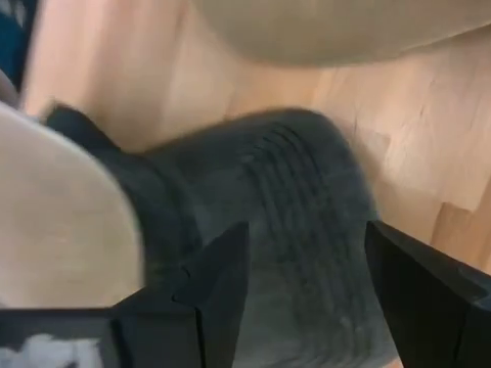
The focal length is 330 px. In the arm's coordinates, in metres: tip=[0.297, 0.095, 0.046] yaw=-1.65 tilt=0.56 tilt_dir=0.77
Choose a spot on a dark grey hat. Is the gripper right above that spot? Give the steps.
Dark grey hat: at (284, 214)
Where the gripper would land: (347, 226)
Offset right in the picture ≈ -0.027 m
Offset up in the picture ≈ 0.005 m
Picture right, in the arm's axes = (cos(yaw), sin(yaw)) = (cos(-1.65), sin(-1.65)) = (-0.079, -0.997)
Picture up, in the arm's axes = (-sin(yaw), cos(yaw)) = (0.997, -0.079)
Move = offset right * picture right + offset up * picture up = -0.027 * (-0.079, -0.997) + 0.005 * (0.997, -0.079) = (0.007, 0.027) m
New position = tip + move = (0.297, 0.095) + (0.007, 0.027) = (0.304, 0.122) m
Length of the move = sqrt(0.007^2 + 0.027^2) = 0.028 m
Lined up (within 0.02 m)? 0.028 >= 0.02, so no
